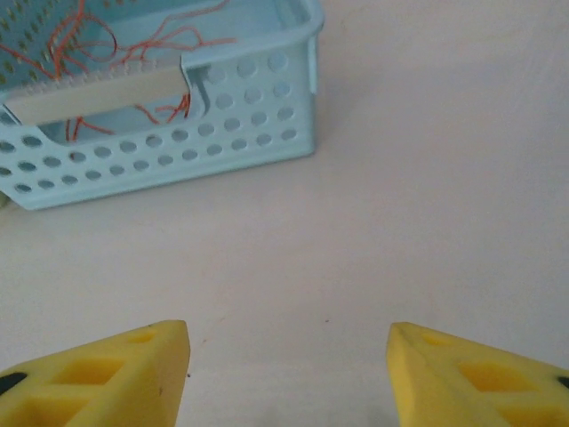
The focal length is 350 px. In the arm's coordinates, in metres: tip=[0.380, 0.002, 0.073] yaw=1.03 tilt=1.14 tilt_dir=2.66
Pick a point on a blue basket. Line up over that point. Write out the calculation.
Blue basket: at (252, 86)
Going straight down, the gripper lands at: (306, 388)
Gap right in the picture: about -0.016 m
Gap up in the picture: about 0.116 m
Picture right, in the arm's axes = (cos(yaw), sin(yaw)) = (cos(1.03), sin(1.03)) = (0.515, 0.857)
Picture up, in the arm's axes = (-sin(yaw), cos(yaw)) = (-0.857, 0.515)
Move = gap right * picture right + gap up * picture up = -0.016 * (0.515, 0.857) + 0.116 * (-0.857, 0.515) = (-0.108, 0.046) m
Goal = tip + move = (0.380, 0.002) + (-0.108, 0.046) = (0.272, 0.048) m
Length of the move = sqrt((-0.108)^2 + 0.046^2) = 0.117 m
Lined up before the move (within 0.02 m)? 0.117 >= 0.02, so no
